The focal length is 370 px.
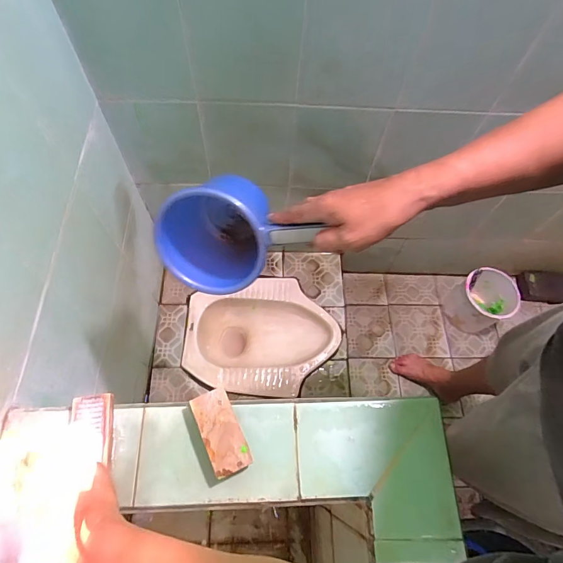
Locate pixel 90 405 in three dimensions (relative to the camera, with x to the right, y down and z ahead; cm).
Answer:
(-24.6, 15.9, 48.2)

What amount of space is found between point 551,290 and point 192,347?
1377 mm

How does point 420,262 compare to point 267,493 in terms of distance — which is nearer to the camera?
point 267,493

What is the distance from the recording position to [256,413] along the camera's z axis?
507 mm

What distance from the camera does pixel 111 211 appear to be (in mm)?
850

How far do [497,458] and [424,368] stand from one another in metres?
0.697

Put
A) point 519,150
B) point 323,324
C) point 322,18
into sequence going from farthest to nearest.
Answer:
point 323,324 → point 322,18 → point 519,150

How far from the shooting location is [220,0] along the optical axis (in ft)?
1.989

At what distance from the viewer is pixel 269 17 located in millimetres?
633

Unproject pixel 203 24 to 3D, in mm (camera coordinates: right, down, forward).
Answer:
(-135, -441, 643)

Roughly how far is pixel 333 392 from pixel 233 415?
73.9 centimetres

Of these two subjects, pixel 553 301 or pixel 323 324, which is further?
pixel 553 301

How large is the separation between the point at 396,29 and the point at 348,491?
2.398 feet

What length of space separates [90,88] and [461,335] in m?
1.395

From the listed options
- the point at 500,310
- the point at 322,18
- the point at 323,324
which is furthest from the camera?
the point at 500,310

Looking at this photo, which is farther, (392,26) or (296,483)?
(392,26)

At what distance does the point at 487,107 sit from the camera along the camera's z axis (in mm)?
779

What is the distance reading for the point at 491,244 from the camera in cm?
135.7

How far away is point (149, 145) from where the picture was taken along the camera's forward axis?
91.2 cm

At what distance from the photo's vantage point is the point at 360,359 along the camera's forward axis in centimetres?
134.5

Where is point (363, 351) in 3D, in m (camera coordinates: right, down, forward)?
(0.299, 0.256, 1.361)

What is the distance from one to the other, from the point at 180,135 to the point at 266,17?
34.4cm

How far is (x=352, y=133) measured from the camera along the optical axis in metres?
0.856
